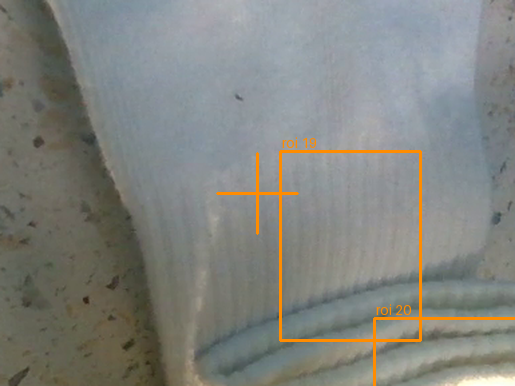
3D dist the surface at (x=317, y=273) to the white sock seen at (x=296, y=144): 2.3 centimeters
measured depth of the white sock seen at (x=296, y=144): 8.8 centimeters
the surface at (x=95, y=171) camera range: 7.5 centimeters
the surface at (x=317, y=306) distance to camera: 9.3 centimeters
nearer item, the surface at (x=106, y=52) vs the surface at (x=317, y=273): The surface at (x=106, y=52)
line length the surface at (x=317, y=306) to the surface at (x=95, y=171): 4.5 centimeters
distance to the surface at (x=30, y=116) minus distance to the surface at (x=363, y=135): -2.6 centimeters
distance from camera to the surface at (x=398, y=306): 10.1 centimeters
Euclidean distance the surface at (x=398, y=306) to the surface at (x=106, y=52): 7.0 centimeters
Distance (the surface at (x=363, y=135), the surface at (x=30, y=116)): 5.6 centimeters
